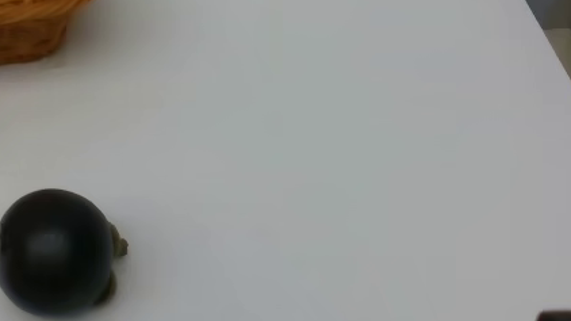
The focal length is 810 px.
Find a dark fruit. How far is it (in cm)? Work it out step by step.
Location: (56, 248)
Endpoints: (60, 190), (60, 313)
Size in pixels = 313 - 190 = 123 px
Real size: about 6.1 cm
Depth = focal length * real size / size in pixels = 810 * 6.1 / 123 = 40.2 cm
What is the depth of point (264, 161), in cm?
49.3
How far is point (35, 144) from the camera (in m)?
0.500
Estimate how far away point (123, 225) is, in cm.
46.1
